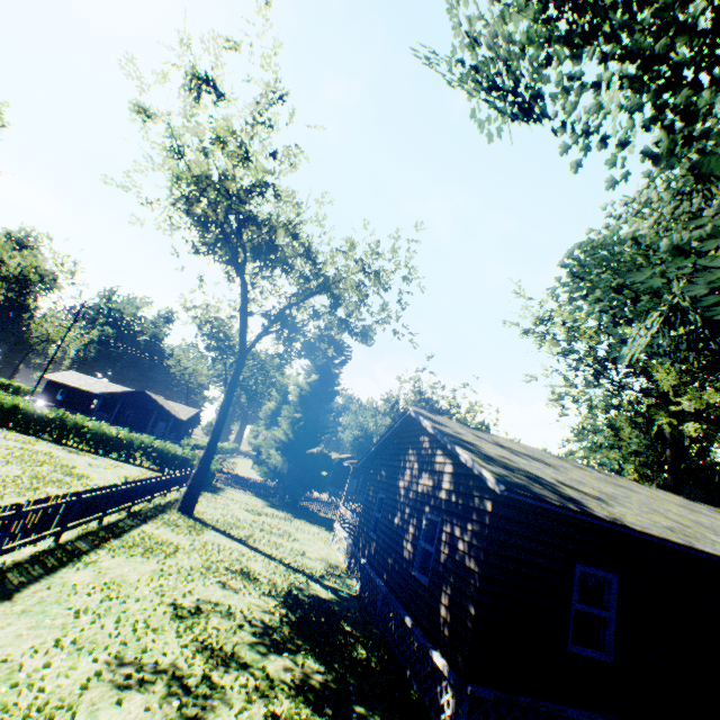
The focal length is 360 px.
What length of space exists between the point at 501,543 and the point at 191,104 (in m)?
22.4

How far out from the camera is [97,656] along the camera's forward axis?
589 cm

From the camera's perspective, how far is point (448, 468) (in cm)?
972

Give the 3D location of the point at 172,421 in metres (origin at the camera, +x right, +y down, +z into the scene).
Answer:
(-27.06, 8.86, 52.00)

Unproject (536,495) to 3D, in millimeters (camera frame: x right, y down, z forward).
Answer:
(3087, 2377, 6312)

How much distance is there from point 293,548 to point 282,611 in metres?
7.14

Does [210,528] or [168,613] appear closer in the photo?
[168,613]

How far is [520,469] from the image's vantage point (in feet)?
26.9

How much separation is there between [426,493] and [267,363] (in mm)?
45028

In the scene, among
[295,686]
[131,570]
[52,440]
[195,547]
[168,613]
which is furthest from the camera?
[52,440]

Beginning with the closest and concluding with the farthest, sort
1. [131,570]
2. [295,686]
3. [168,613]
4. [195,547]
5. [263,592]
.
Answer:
[295,686] < [168,613] < [131,570] < [263,592] < [195,547]

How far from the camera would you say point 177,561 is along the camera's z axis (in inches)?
435

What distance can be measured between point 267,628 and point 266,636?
15.5 inches

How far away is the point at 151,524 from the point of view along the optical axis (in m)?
13.9

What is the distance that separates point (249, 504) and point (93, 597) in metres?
18.1

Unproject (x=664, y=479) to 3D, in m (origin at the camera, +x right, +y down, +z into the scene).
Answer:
(21.28, 8.38, 25.17)

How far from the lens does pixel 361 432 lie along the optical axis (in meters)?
78.4

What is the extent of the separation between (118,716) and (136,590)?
412cm

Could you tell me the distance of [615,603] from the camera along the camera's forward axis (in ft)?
24.4

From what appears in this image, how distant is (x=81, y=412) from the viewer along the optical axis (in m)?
54.2

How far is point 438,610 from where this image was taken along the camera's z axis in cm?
795

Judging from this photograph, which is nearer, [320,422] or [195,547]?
[195,547]

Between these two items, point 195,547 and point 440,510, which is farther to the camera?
point 195,547
